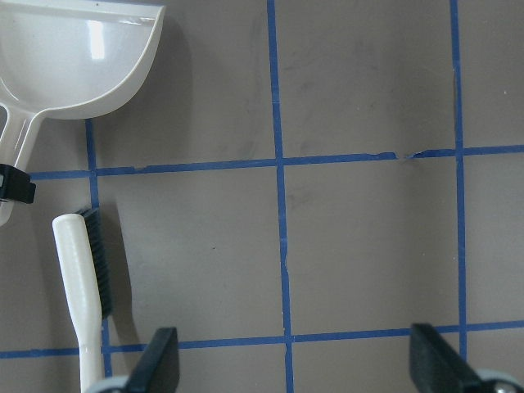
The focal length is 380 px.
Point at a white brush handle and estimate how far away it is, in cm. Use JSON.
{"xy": [77, 266], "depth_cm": 44.6}
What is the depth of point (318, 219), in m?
0.499
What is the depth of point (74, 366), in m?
0.506
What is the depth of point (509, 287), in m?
0.508
